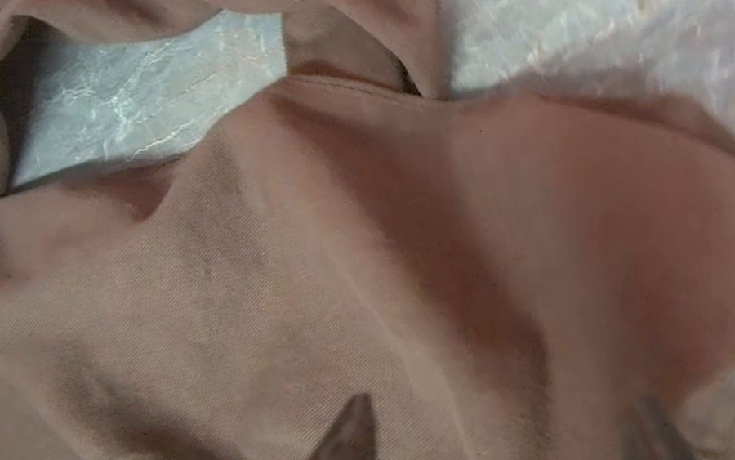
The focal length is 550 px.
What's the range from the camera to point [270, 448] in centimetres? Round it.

approximately 29 cm

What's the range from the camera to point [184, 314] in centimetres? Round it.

approximately 29 cm

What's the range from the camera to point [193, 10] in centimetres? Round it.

approximately 33 cm

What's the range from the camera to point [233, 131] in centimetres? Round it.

approximately 28 cm

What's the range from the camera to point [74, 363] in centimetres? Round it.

approximately 32 cm

